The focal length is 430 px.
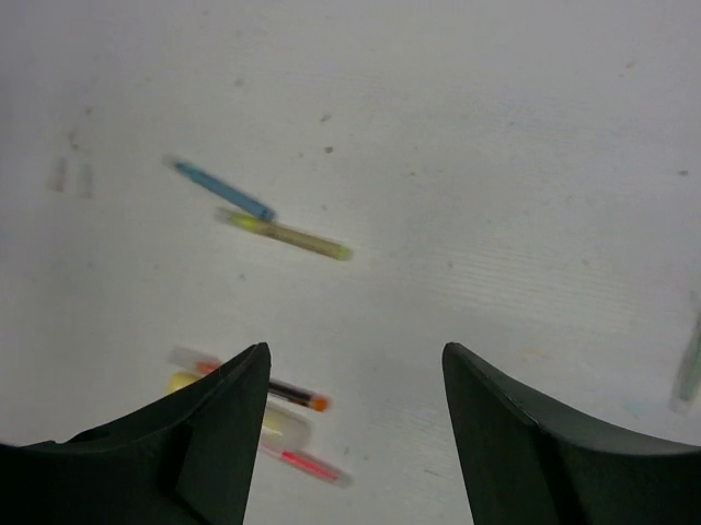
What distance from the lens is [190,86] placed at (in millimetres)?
384

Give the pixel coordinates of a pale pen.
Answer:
[690, 366]

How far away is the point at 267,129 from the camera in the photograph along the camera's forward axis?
0.36 m

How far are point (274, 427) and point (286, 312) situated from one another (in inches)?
3.42

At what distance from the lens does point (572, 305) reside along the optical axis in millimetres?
288

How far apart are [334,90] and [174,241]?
0.19 m

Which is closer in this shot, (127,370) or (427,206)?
(427,206)

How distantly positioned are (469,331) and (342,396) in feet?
0.35

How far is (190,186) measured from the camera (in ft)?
1.23

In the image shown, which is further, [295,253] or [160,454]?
[295,253]

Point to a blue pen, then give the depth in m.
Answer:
(225, 189), 0.358 m

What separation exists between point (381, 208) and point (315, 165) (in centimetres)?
6.6

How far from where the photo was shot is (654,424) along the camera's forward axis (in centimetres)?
26.9

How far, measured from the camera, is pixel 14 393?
0.41 m

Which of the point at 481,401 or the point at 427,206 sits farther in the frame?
the point at 427,206

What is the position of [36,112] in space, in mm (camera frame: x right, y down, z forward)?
(-326, -159, 429)

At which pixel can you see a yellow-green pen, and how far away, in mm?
(290, 234), 336 mm

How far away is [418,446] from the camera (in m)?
0.31

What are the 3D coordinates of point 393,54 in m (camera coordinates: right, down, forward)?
(0.027, -0.170, 0.337)

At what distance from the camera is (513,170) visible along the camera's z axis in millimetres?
306
